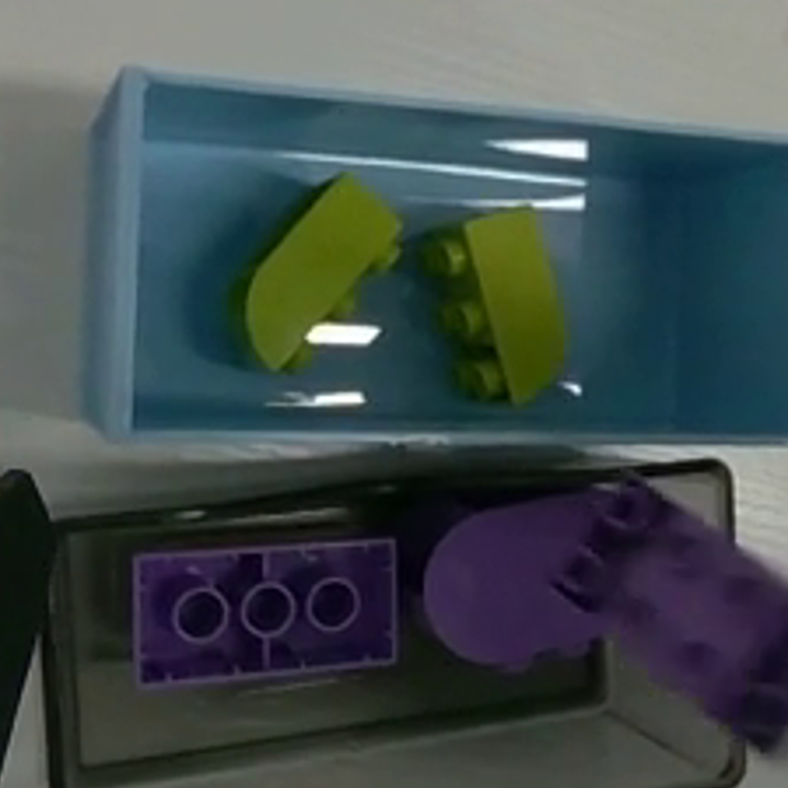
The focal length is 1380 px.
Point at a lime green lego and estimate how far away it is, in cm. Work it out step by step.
Location: (344, 236)
Edge pixels: (249, 353), (378, 200)
Span in pixels = sqrt((378 - 249)**2 + (353 - 200)**2) = 200 px
Physical span ~ 4.7 cm
Depth = focal length * physical span / span in pixels = 1380 * 4.7 / 200 = 32.4 cm
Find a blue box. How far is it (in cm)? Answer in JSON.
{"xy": [684, 236], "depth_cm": 38.6}
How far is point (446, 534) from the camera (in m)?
0.333
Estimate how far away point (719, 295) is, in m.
0.369
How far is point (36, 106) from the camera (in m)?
0.331
